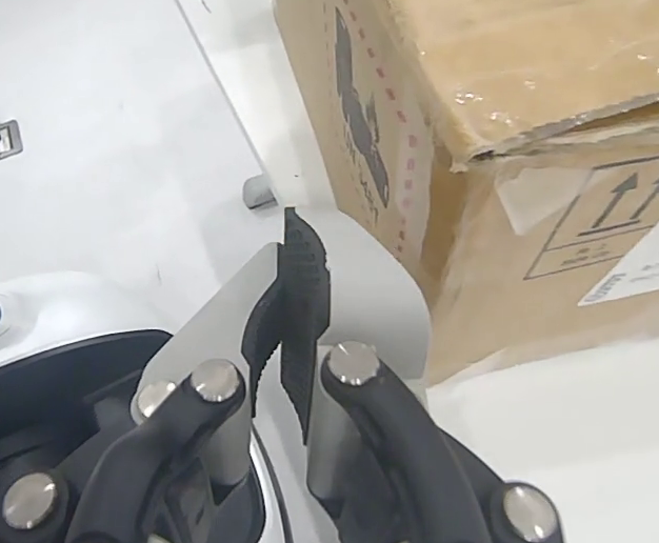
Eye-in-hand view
distance from point (136,84) to point (2,40) in m? A rough figure will do. Digits only. 0.47
distance camera point (307,118)
Answer in m. A rough figure will do. Digits only. 0.32
By how much does the camera's distance to point (136,84) exceed its distance to point (582,315) in m? A rough figure will do. Digits only. 0.99
